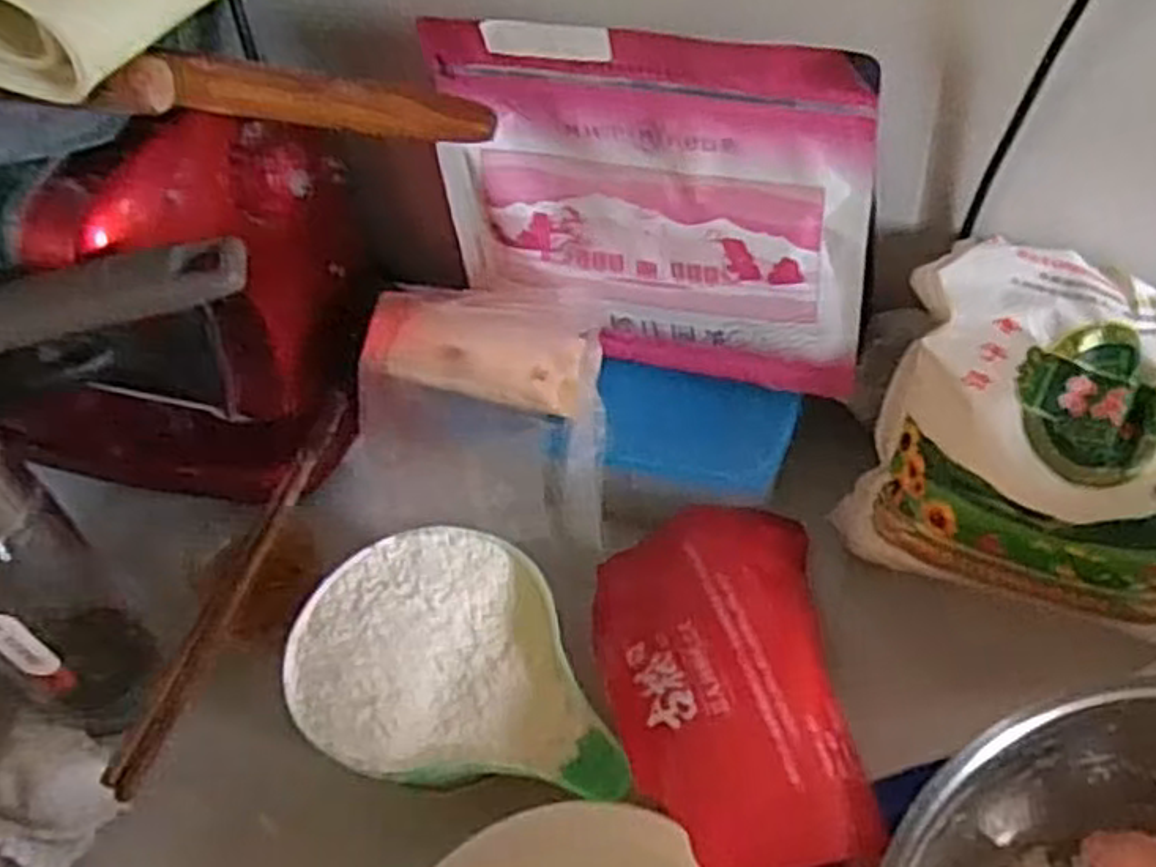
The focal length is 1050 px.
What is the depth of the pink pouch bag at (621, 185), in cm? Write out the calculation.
Edge pixels: (446, 199), (875, 199)
Actual span ≈ 23.4 cm
Apparent span = 875 − 446 = 429 px
Distance = focal length × actual span ÷ apparent span = 1050 × 23.4 ÷ 429 = 57.3 cm
